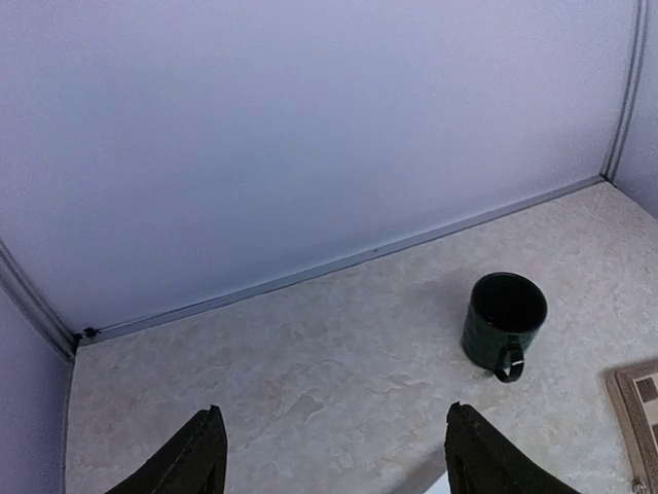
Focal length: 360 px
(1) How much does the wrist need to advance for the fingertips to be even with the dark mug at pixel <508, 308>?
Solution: 10.4 inches
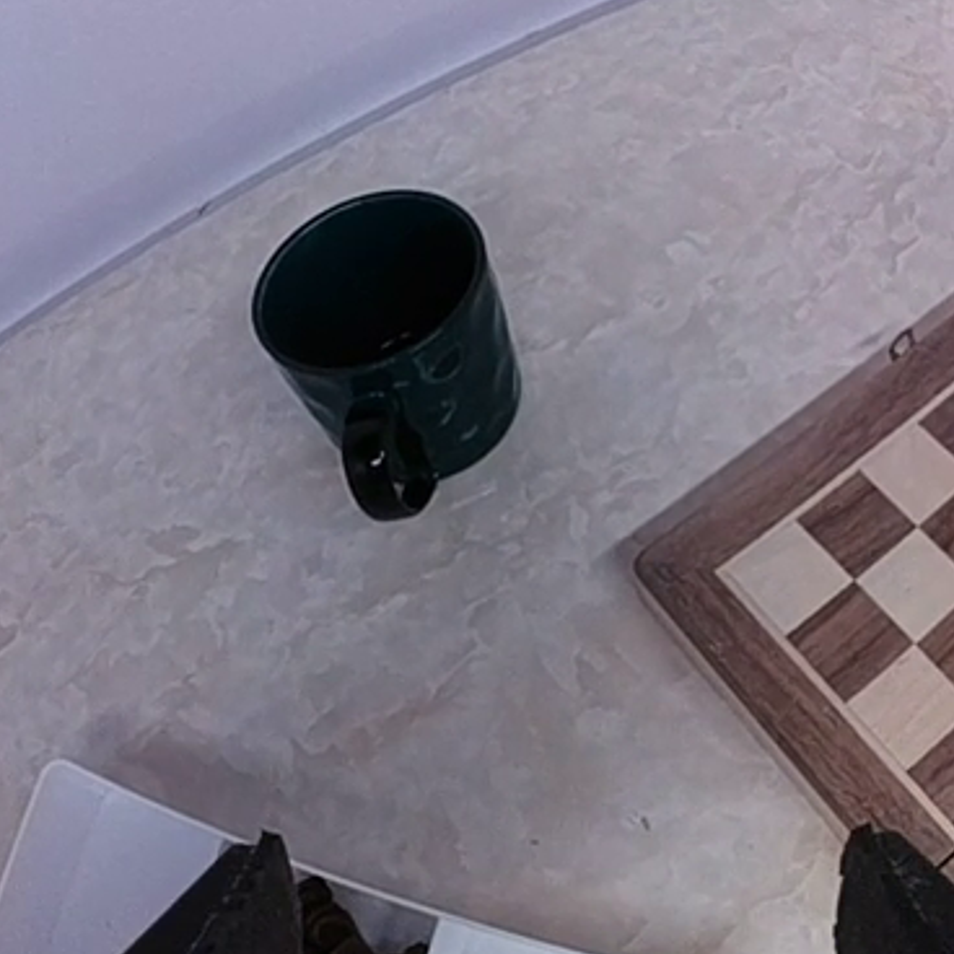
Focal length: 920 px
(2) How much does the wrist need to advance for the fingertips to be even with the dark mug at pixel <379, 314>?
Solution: 11.9 inches
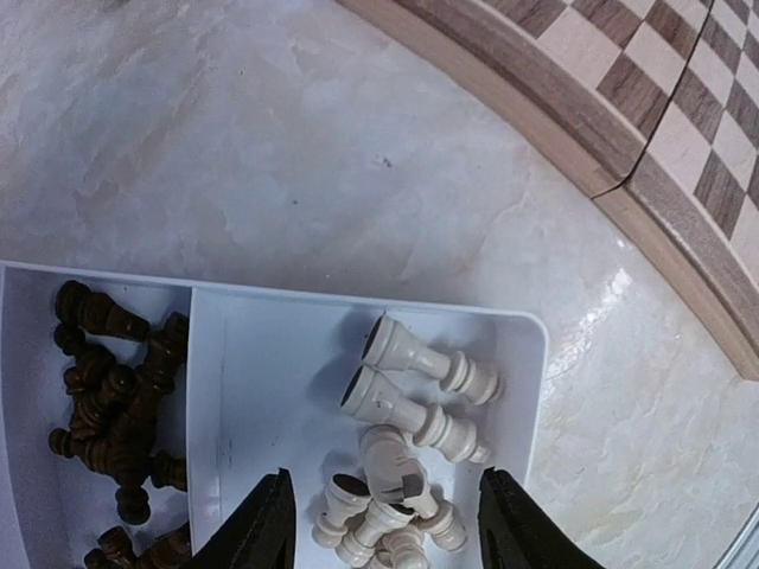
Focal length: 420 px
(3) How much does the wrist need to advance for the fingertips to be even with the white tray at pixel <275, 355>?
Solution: 2.2 inches
